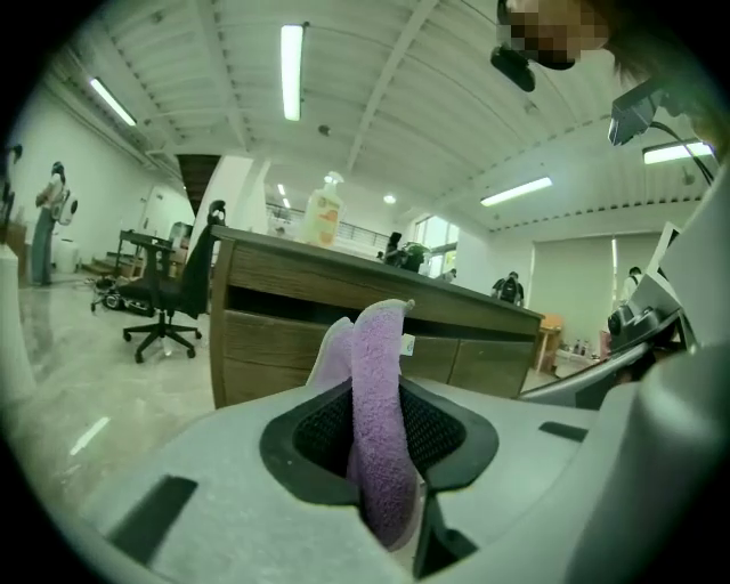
**Question:** What's the distance from my viewpoint to the spot at pixel (280,353), in centimeters?
**Answer:** It's 19.5 centimeters away.

**Question:** Looking at this photo, is the spot at pixel (519,245) or the spot at pixel (230,243) farther from where the picture was taken?
**Answer:** The spot at pixel (519,245) is the more distant one.

**Question:** How far does the camera sit from the spot at pixel (415,443), in centimeters?
**Answer:** I'd say 7.1 centimeters.

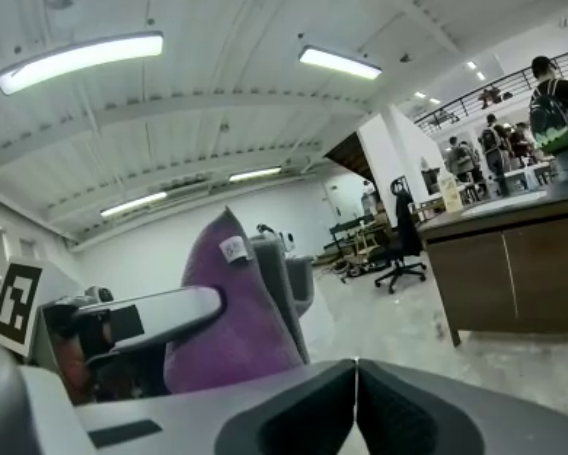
**Question:** What's the distance from my viewpoint to the spot at pixel (319,206), in centimeters?
**Answer:** It's 575.0 centimeters away.

**Question:** Looking at this photo, is the spot at pixel (357,289) or the spot at pixel (188,194) farther from where the picture was taken?
**Answer:** The spot at pixel (188,194) is the more distant one.

**Question:** How far does the camera sit from the spot at pixel (426,76), in centimeters?
**Answer:** I'd say 265.8 centimeters.

